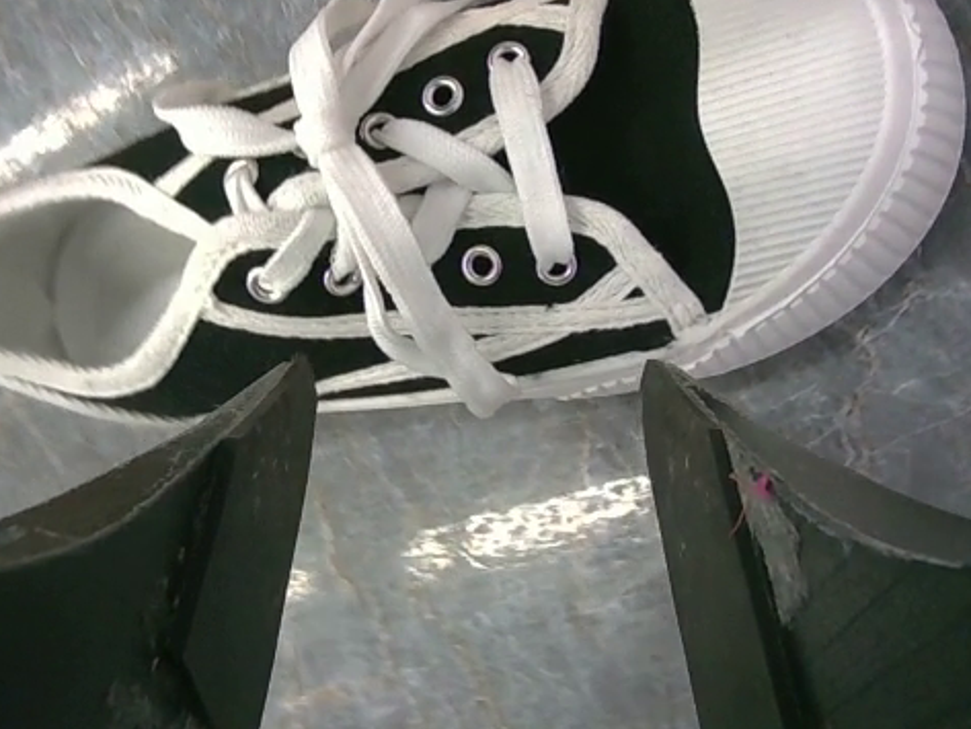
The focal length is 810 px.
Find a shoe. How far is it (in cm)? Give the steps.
Pixel: (676, 152)
Opposite edges: (48, 177), (957, 164)
Size in pixels = √((957 − 48)² + (177 − 164)²) = 909 px
Actual size ≈ 19.5 cm
Distance = focal length × actual size ÷ size in pixels = 810 × 19.5 ÷ 909 = 17.4 cm
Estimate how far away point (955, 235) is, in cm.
17.9
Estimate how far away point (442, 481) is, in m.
0.23
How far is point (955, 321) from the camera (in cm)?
17.8
